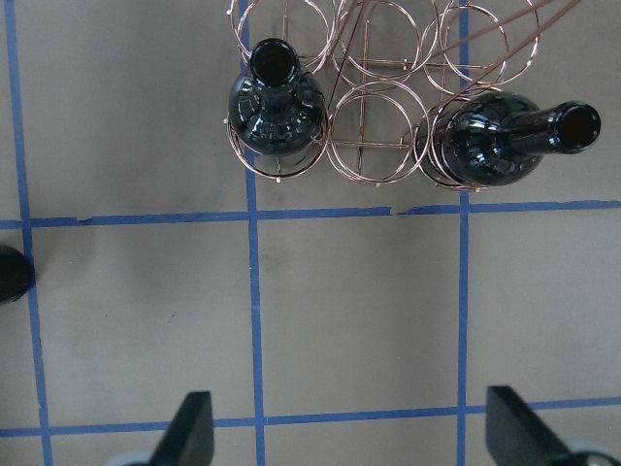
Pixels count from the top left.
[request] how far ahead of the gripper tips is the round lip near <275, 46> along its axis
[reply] Approx. 8.9 cm.
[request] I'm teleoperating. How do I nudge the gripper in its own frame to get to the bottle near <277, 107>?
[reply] 3.5 cm left, 12.7 cm up and 13.8 cm forward.
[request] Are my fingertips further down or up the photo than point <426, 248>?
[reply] Down.
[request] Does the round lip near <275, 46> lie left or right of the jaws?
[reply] Left.
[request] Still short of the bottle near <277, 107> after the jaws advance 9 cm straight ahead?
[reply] Yes.
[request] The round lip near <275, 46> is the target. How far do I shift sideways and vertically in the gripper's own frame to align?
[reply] 3.2 cm left and 14.9 cm up.
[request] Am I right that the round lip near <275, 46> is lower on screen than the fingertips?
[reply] No.
